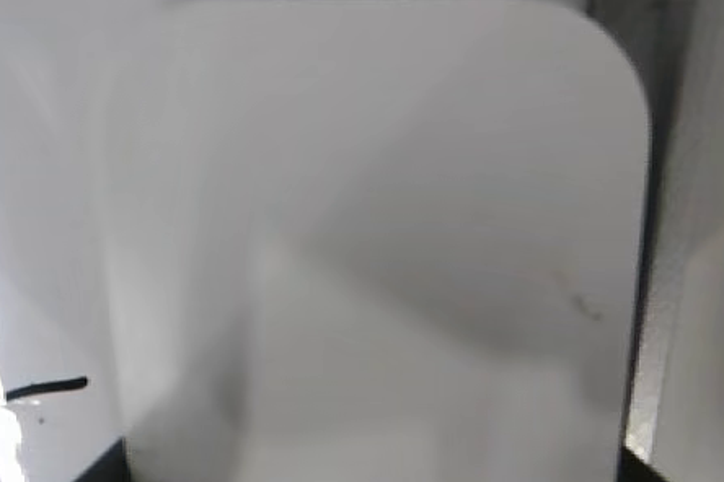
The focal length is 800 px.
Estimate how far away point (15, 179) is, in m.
0.13
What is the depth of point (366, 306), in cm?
8.9
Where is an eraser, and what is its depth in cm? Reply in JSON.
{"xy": [372, 363], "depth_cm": 9.1}
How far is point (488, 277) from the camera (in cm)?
8.8
